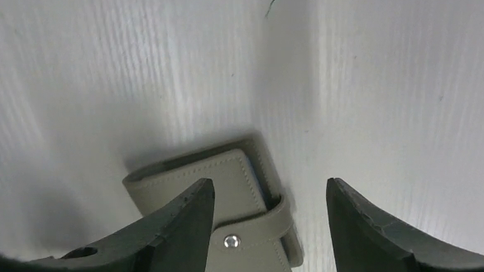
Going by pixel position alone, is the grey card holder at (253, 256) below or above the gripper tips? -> In the photo, the grey card holder at (253, 256) is below the gripper tips.
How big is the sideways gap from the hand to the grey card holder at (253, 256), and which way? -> Estimate: 1.0 centimetres left.
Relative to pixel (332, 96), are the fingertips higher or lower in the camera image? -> The fingertips are lower in the camera image.
